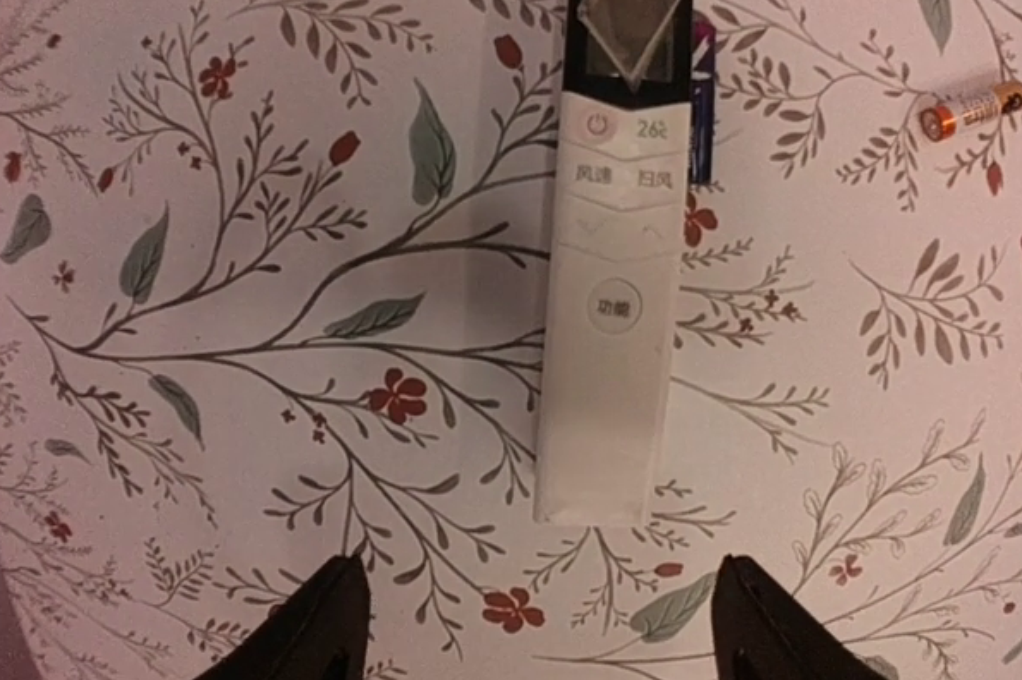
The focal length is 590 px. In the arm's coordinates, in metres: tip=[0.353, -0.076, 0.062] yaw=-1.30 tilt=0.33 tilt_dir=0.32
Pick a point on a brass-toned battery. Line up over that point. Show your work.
Brass-toned battery: at (947, 119)
Where the gripper would land: (543, 499)
Offset right in the picture ≈ 0.115 m
Offset up in the picture ≈ 0.096 m
Picture right, in the arm's axes = (cos(yaw), sin(yaw)) = (cos(-1.30), sin(-1.30)) = (0.267, -0.964)
Picture up, in the arm's axes = (-sin(yaw), cos(yaw)) = (0.964, 0.267)
Move = offset right × picture right + offset up × picture up = 0.115 × (0.267, -0.964) + 0.096 × (0.964, 0.267) = (0.123, -0.085) m
Goal = tip + move = (0.353, -0.076) + (0.123, -0.085) = (0.476, -0.161) m
Length of the move = √(0.123² + (-0.085)²) = 0.150 m
Lined up to begin with (within 0.02 m)? 0.150 ≥ 0.02, so no
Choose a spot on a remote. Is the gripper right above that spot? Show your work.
Remote: at (619, 213)
Where the gripper would land: (543, 499)
Offset right in the picture ≈ 0.016 m
Offset up in the picture ≈ 0.065 m
Picture right, in the arm's axes = (cos(yaw), sin(yaw)) = (cos(-1.30), sin(-1.30)) = (0.267, -0.964)
Picture up, in the arm's axes = (-sin(yaw), cos(yaw)) = (0.964, 0.267)
Move = offset right × picture right + offset up × picture up = 0.016 × (0.267, -0.964) + 0.065 × (0.964, 0.267) = (0.067, 0.002) m
Goal = tip + move = (0.353, -0.076) + (0.067, 0.002) = (0.420, -0.074) m
Length of the move = √(0.067² + 0.002²) = 0.067 m
Lined up (within 0.02 m)? 0.067 ≥ 0.02, so no
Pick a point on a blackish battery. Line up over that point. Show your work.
Blackish battery: at (706, 50)
Where the gripper would land: (543, 499)
Offset right in the picture ≈ 0.041 m
Offset up in the picture ≈ 0.108 m
Picture right, in the arm's axes = (cos(yaw), sin(yaw)) = (cos(-1.30), sin(-1.30)) = (0.267, -0.964)
Picture up, in the arm's axes = (-sin(yaw), cos(yaw)) = (0.964, 0.267)
Move = offset right × picture right + offset up × picture up = 0.041 × (0.267, -0.964) + 0.108 × (0.964, 0.267) = (0.115, -0.011) m
Goal = tip + move = (0.353, -0.076) + (0.115, -0.011) = (0.468, -0.087) m
Length of the move = √(0.115² + (-0.011)²) = 0.116 m
Lined up to begin with (within 0.02 m)? 0.116 ≥ 0.02, so no
